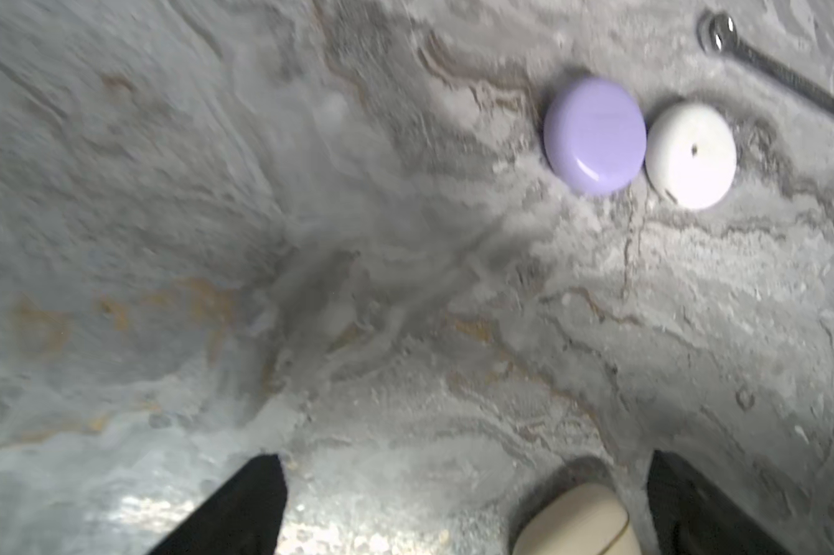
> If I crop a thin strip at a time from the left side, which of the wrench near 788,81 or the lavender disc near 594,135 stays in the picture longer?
the wrench
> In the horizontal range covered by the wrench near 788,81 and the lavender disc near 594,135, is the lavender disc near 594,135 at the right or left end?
left
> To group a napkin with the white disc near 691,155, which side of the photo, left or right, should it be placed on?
right
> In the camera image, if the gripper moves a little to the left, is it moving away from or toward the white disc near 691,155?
away from
